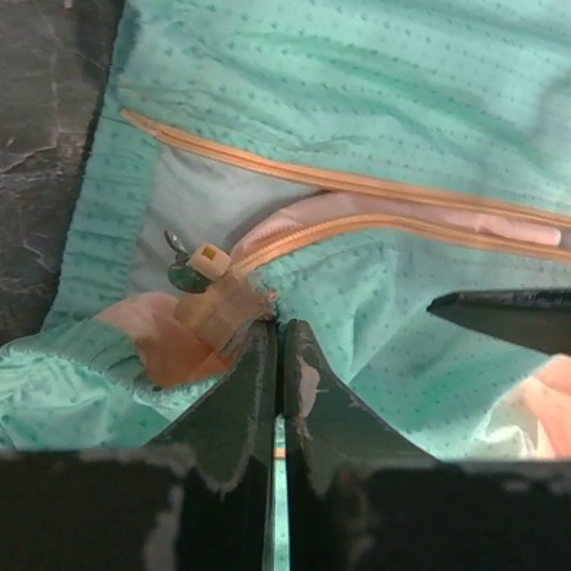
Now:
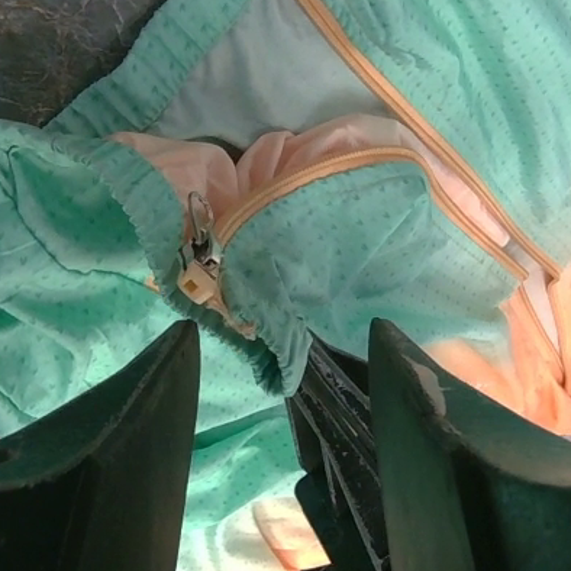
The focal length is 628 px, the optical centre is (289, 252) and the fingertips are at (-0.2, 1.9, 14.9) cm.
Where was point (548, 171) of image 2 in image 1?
[557, 154]
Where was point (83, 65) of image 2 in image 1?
[25, 307]
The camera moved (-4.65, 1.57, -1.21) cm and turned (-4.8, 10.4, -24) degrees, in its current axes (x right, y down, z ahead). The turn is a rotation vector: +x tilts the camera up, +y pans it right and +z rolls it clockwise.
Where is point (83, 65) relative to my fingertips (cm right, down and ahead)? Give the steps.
In image 1: (25, 307)
Lens distortion: small
With the camera's turn undone = (25, 307) rotated by (4.8, -10.4, 24) degrees = (-108, 109)
Disparity in x = -108 - 83 = -191 px
Pixels from centre = -108 - 289 = -397 px
Depth = (focal length × move right - pixels from centre × move ahead) / disparity = (628 × (-4.65) - (-397) × (-1.21)) / (-191) = (-2920.2 - 480.37) / (-191) = -3400.57 / (-191) = 17.8 cm
Right of the camera = (x - centre x) × depth / focal length = (83 - 289) × 17.8 / 628 = -5.8 cm
Down from the camera = (y - centre y) × depth / focal length = (65 - 252) × 17.8 / 628 = -5.3 cm
Offset = (right, down, depth) - fingertips = (-5.8, -5.3, 17.8) - (-0.2, 1.9, 14.9) = (-5.6, -7.2, 2.9) cm
Between the fingers? no
